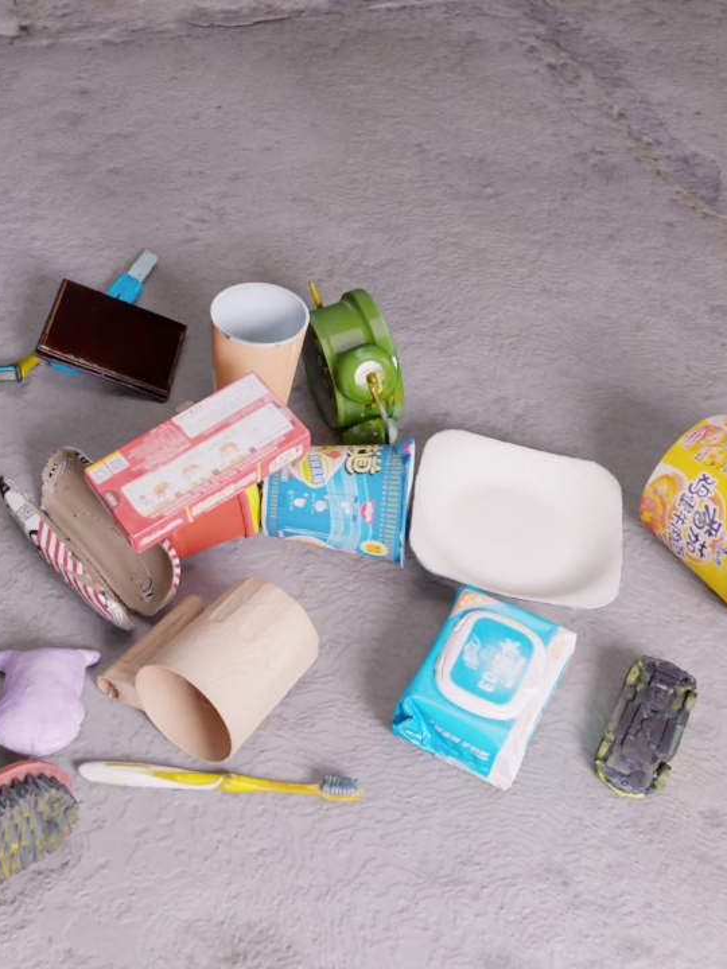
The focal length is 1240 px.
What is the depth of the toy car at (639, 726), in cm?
85.4
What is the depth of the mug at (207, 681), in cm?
85.4
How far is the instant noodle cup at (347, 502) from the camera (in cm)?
95.1
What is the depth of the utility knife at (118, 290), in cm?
114.4
